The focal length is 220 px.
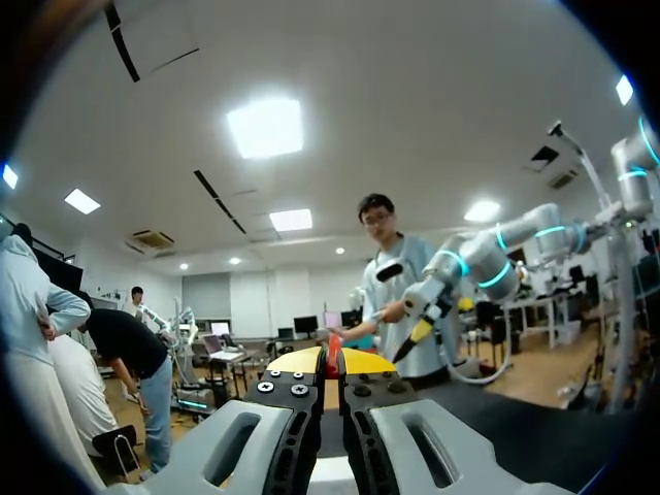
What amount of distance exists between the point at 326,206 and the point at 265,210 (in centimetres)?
86.4

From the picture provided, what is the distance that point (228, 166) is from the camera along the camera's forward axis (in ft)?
6.291

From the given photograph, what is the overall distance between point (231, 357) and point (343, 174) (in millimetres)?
2380

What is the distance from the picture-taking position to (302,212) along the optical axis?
3.112 meters

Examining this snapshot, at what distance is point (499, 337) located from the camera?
7.980 feet

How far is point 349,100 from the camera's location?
4.715 feet

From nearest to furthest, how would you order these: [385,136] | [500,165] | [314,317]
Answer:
[385,136] → [500,165] → [314,317]

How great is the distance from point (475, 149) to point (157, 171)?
11.803 feet

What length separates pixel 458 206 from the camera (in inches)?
134.09

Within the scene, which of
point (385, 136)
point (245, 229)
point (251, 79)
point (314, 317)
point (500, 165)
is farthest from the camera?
point (314, 317)

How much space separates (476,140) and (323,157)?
1.778 metres

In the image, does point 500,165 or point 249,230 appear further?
point 249,230

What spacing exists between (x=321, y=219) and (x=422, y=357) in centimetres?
287.1

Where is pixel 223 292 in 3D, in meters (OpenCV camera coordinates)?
(-2.677, 0.904, 4.705)

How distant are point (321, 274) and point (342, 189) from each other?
238.2cm

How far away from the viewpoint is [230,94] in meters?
1.157

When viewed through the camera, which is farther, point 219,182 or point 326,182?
point 326,182

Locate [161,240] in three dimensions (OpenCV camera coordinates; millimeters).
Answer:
(-3103, -248, 2998)

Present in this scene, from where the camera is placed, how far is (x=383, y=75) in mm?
1203

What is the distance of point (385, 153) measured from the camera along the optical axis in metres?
2.108

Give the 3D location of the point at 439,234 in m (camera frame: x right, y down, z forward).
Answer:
(2.245, -0.430, 4.303)

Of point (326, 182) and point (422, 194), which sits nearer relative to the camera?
point (326, 182)

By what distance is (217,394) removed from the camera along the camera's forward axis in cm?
185.1
